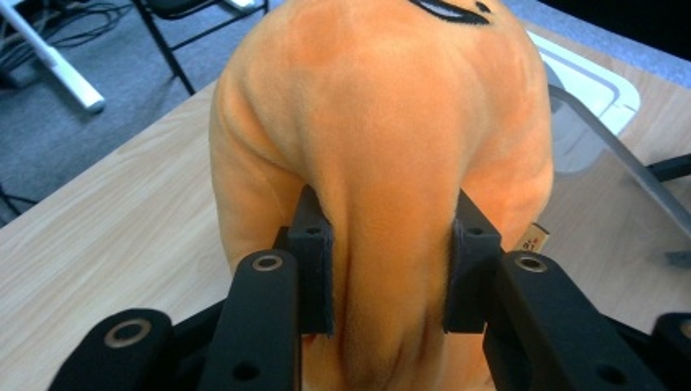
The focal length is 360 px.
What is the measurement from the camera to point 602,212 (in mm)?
326

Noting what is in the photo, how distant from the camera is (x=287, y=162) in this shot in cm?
9.4

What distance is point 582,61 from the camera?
419 mm

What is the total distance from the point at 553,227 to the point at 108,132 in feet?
4.783

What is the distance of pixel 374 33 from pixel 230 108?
0.041 m

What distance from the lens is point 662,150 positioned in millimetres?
352

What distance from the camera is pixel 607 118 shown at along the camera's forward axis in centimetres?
37.7

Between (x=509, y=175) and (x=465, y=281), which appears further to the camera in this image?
(x=509, y=175)

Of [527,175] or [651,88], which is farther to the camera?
[651,88]

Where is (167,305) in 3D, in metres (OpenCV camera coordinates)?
(-0.159, 0.098, 0.313)

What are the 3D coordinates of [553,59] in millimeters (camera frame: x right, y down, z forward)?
(251, -165, 424)

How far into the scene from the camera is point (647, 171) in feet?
1.111

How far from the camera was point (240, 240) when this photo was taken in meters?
0.116

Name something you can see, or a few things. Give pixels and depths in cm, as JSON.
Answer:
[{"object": "plush toy", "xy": [383, 147], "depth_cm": 8.0}, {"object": "container", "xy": [602, 147], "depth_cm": 35.7}, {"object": "lid", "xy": [590, 77], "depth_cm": 40.6}]

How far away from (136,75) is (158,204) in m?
1.345

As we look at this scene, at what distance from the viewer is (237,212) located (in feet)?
0.363

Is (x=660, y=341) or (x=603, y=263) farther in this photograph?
(x=603, y=263)
